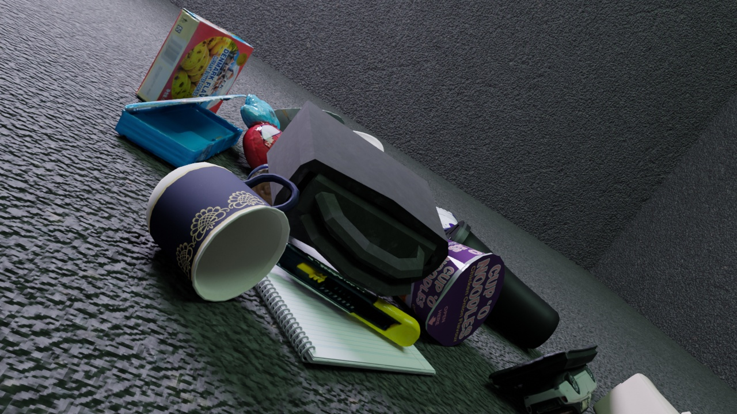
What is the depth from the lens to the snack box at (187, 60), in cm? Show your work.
Edges: (191, 11), (142, 100)
Physical size across the line of sight ≈ 15.4 cm
Size in pixels = sqrt((191 - 142)^2 + (100 - 11)^2) = 102 px
Focal length ≈ 530 px
Distance = focal length * physical size / size in pixels = 530 * 15.4 / 102 = 80.0 cm
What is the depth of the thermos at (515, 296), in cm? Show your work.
Edges: (446, 230), (552, 334)
Physical size across the line of sight ≈ 23.0 cm
Size in pixels = sqrt((552 - 446)^2 + (334 - 230)^2) = 148 px
Distance = focal length * physical size / size in pixels = 530 * 23.0 / 148 = 82.4 cm
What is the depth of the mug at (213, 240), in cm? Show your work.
Edges: (147, 203), (296, 202)
Physical size across the line of sight ≈ 11.8 cm
Size in pixels = sqrt((296 - 147)^2 + (203 - 202)^2) = 149 px
Distance = focal length * physical size / size in pixels = 530 * 11.8 / 149 = 42.0 cm
